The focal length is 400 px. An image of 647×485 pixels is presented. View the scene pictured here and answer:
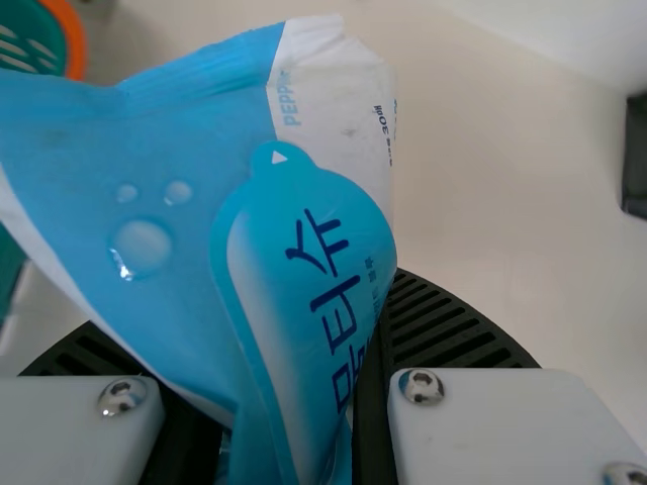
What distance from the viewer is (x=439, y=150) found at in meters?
0.345

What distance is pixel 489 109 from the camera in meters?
0.368

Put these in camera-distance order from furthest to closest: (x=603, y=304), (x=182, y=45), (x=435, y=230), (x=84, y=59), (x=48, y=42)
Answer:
(x=603, y=304) > (x=435, y=230) > (x=182, y=45) > (x=48, y=42) > (x=84, y=59)

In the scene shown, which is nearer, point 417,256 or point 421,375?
point 421,375

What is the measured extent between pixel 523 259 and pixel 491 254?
0.115 ft

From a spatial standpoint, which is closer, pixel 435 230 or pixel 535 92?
pixel 435 230

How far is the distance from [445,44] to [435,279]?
216 millimetres

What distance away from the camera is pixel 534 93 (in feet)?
1.270

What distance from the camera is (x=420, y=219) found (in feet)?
1.085

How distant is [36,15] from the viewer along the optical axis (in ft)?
0.711

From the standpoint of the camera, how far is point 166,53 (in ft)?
0.932

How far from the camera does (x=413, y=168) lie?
335 millimetres

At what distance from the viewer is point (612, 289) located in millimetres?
386

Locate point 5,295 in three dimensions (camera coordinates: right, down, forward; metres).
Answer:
(-0.187, 0.035, 0.229)

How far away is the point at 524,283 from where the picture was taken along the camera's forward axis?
1.166 feet

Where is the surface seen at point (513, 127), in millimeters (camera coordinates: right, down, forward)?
(181, -103, 374)

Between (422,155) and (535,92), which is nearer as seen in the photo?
(422,155)

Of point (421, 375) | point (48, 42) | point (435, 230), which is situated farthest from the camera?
point (435, 230)

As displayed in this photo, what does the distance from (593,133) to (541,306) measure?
19.5 centimetres

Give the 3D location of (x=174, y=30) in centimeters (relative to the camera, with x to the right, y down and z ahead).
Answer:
(-11.0, -15.1, 28.7)

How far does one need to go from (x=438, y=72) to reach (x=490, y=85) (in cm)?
5.8

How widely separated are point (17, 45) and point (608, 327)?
1.773 feet
